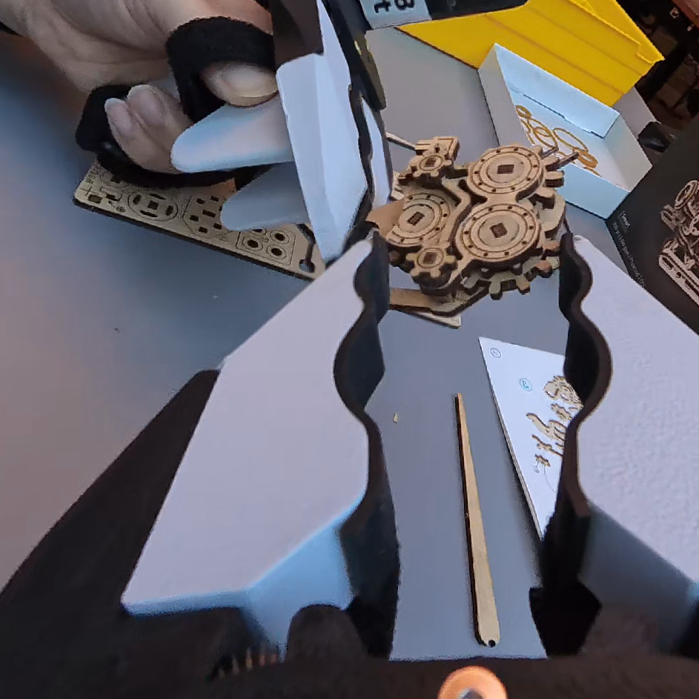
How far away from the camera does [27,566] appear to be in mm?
78

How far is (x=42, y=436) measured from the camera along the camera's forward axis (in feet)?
0.683

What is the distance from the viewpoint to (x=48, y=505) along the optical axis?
19.7 centimetres

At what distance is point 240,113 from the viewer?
0.656 ft

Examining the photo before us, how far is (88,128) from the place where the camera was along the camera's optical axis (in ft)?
0.856

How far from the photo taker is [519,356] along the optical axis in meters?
0.317

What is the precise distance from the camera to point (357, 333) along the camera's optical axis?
10.4 centimetres

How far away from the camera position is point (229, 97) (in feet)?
0.647

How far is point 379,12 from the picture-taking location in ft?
0.847

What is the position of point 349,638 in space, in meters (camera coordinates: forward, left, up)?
(0.063, -0.001, -0.028)
